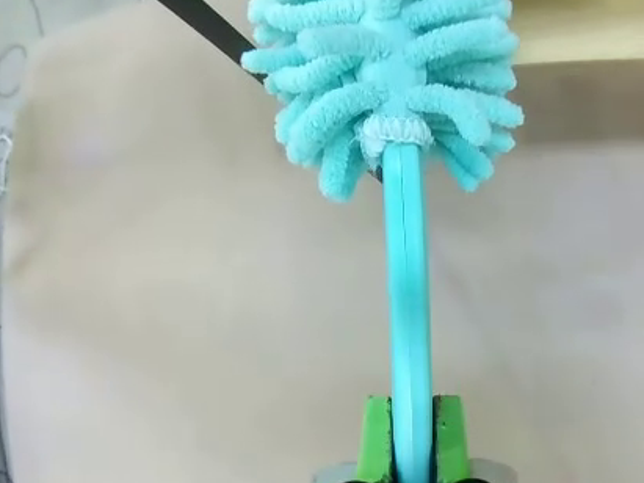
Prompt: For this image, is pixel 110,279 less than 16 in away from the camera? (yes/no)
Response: no

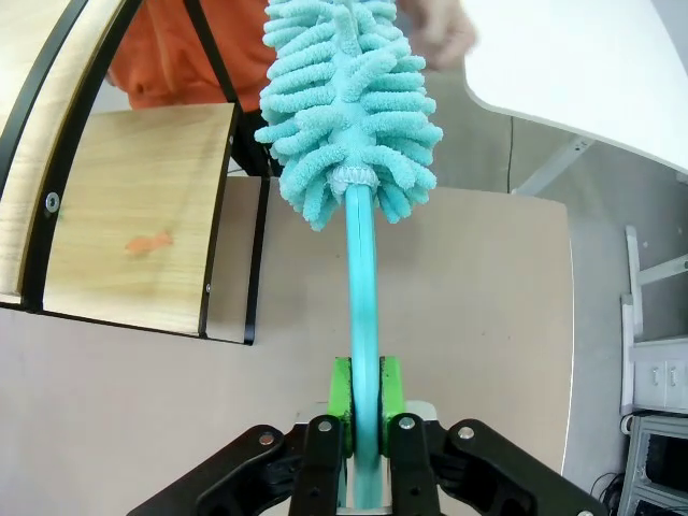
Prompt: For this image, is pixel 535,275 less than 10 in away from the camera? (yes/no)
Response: no

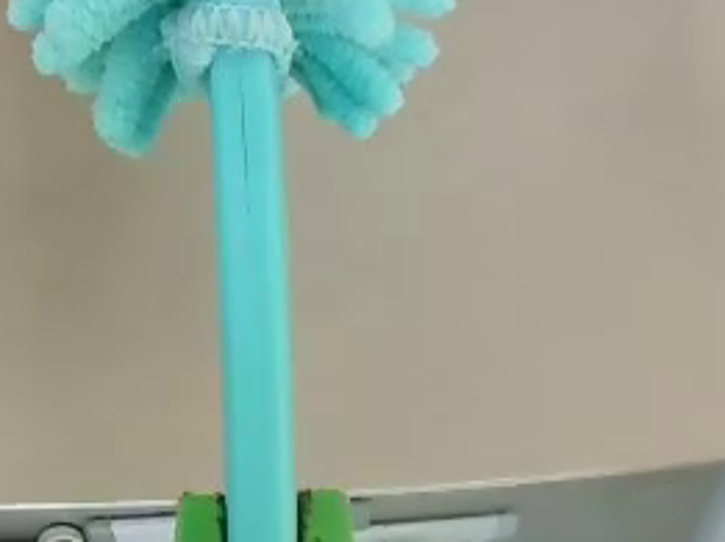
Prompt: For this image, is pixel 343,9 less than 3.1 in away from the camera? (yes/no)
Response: no

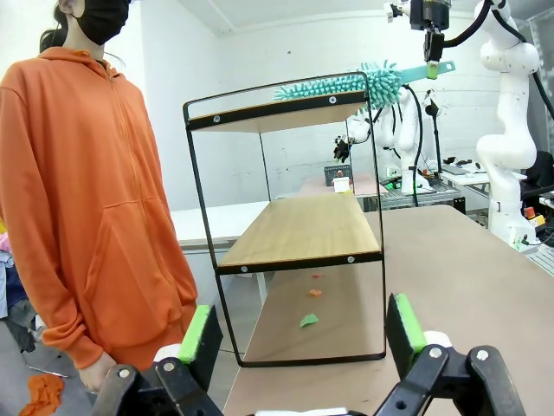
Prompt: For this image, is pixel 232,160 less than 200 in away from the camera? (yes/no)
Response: yes

